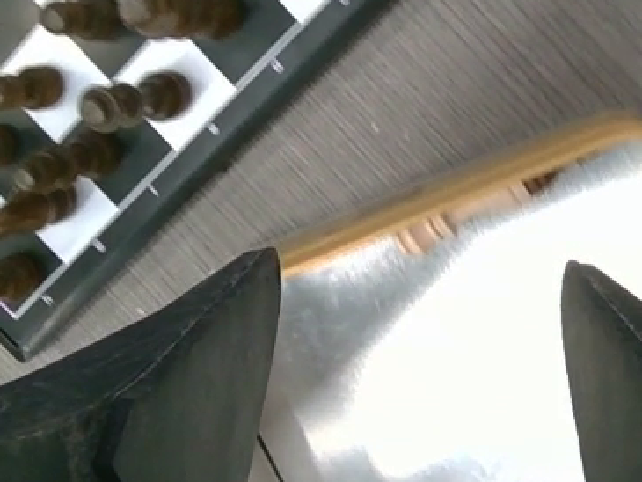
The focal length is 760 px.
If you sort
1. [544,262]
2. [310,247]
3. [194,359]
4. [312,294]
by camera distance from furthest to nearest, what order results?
[312,294]
[544,262]
[310,247]
[194,359]

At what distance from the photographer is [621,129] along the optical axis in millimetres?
199

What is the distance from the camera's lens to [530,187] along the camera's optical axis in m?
0.255

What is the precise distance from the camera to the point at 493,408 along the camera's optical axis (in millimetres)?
282

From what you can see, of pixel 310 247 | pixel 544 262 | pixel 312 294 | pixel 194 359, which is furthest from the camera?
pixel 312 294

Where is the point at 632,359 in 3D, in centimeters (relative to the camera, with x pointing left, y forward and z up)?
(-3.9, 9.2, -1.5)

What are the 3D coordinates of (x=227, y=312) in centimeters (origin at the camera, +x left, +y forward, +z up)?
(1.3, 11.7, -1.0)

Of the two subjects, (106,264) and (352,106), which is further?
(106,264)

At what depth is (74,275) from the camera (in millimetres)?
297

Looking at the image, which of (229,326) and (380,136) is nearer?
(229,326)

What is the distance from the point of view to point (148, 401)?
87mm

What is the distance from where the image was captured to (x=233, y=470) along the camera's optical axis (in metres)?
0.122

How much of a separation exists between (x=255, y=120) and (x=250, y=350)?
0.145 metres

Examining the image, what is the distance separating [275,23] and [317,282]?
0.310ft

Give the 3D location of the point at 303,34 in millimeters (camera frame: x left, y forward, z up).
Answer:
(5, 250, 68)

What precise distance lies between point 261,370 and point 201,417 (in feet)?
0.118

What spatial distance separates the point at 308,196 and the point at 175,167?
4.8 cm

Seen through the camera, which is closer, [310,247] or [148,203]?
[310,247]

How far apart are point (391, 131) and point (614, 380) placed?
17.7cm

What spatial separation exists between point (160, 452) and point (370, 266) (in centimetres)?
19.3

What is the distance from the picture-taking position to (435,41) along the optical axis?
255mm

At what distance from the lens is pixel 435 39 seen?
0.254m

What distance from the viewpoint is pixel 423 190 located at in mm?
263
